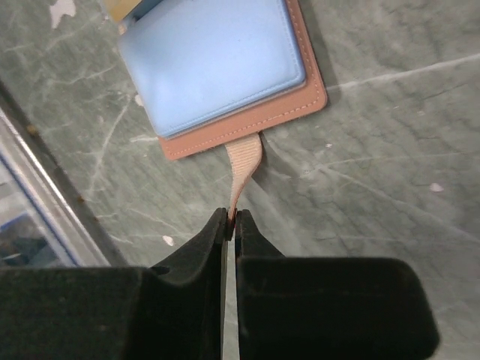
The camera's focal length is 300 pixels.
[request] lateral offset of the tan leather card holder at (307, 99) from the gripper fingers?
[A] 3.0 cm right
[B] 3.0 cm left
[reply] [A] 3.0 cm right
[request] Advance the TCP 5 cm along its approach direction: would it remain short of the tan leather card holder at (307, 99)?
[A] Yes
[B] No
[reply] [B] No
